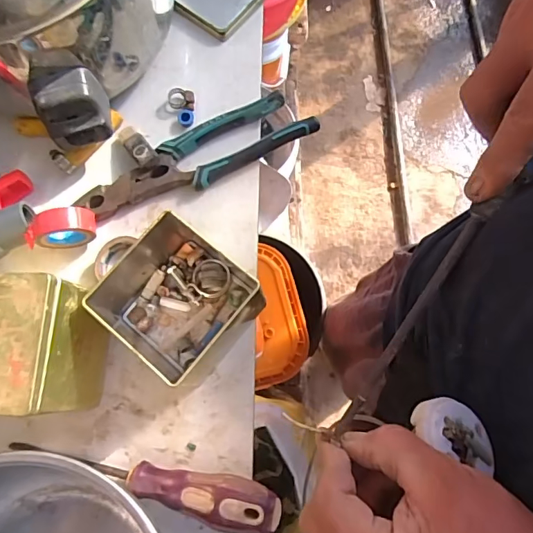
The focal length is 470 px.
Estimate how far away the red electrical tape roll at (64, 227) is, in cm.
37.4
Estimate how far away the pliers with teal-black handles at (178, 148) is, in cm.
39.9
